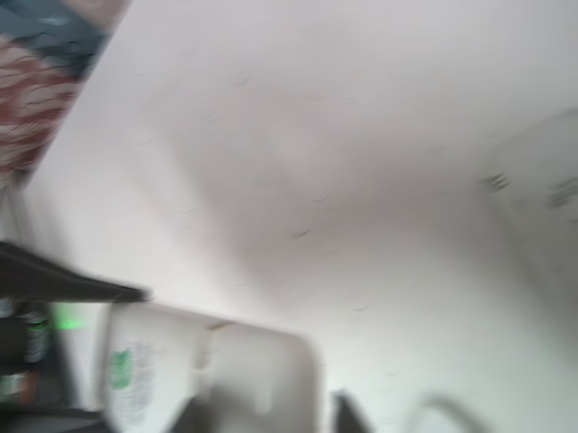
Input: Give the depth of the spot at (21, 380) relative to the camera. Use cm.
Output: 36.6 cm
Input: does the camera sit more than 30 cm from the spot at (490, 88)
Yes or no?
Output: no
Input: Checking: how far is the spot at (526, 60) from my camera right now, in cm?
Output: 20.3 cm
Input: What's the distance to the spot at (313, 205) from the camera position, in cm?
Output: 24.8 cm
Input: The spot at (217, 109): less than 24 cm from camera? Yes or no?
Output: no
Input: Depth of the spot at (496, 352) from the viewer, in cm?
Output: 17.8 cm
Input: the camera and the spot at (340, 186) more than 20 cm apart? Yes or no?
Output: yes
